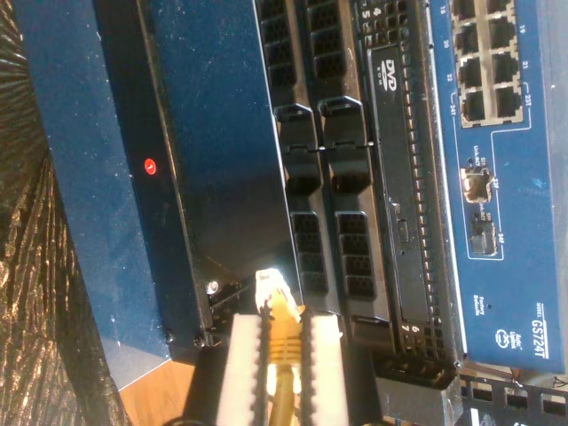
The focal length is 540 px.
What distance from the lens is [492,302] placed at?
10.03 inches

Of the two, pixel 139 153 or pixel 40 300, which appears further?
pixel 139 153

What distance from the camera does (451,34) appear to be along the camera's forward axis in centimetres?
23.5

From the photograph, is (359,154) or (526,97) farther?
(359,154)

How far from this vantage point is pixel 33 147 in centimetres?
28.5

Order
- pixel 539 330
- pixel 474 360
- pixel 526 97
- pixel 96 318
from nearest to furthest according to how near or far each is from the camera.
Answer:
1. pixel 526 97
2. pixel 539 330
3. pixel 474 360
4. pixel 96 318

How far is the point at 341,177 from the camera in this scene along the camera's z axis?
273mm

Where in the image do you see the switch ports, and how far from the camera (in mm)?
(484,62), 230 mm

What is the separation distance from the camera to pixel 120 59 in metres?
0.36

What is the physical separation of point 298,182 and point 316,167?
0.049 feet

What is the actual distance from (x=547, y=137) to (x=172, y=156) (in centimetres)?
22.7

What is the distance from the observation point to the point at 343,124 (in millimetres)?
264

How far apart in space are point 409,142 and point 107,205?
0.708 ft

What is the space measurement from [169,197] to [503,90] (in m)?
0.22

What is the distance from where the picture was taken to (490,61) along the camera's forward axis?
0.751 feet

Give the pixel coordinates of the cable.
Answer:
(282, 341)

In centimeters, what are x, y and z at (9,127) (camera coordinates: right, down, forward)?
(-14.2, -4.2, 27.5)

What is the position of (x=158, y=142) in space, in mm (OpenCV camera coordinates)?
(-87, -45, 358)

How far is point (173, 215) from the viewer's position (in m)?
0.37
